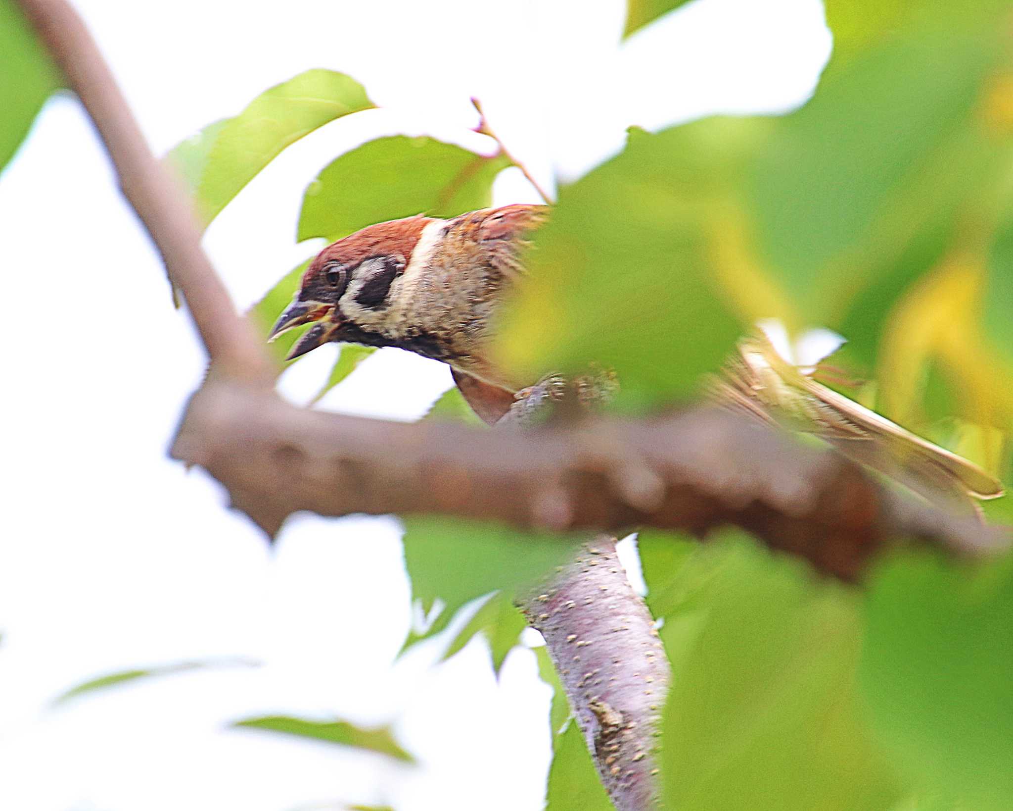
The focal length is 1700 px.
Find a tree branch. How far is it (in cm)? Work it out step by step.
Pixel: (561, 479)
Edges: (178, 442), (1005, 533)
Apparent span = sqrt((1005 - 178)^2 + (533 - 442)^2) = 832 px
Actual span: about 13.5 cm
Distance = focal length * actual span / apparent span = 1700 * 13.5 / 832 = 27.6 cm
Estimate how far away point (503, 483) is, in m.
0.273
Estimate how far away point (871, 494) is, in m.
0.286
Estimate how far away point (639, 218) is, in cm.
29.0
